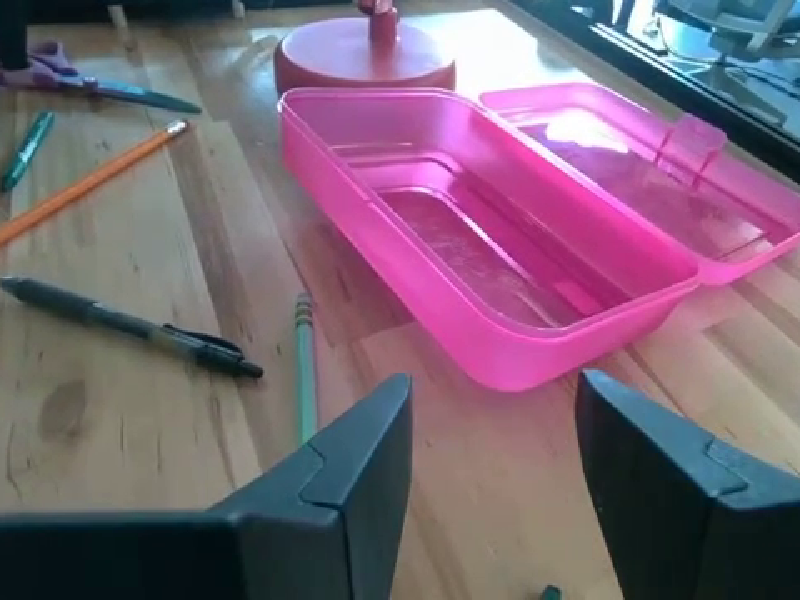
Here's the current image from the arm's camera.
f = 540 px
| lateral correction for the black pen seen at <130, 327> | left |
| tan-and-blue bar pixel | Can't see any tan-and-blue bar. |
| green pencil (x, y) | <305, 367> |
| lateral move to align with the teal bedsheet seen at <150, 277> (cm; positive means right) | Not in frame. |
